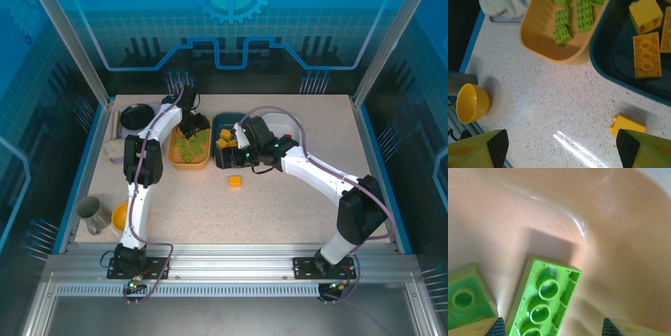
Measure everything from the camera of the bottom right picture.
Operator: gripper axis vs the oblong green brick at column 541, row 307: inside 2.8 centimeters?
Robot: yes
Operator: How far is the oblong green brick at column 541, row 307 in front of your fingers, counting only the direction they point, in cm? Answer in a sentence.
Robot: The approach depth from the fingertips to the oblong green brick at column 541, row 307 is about 2.4 centimeters.
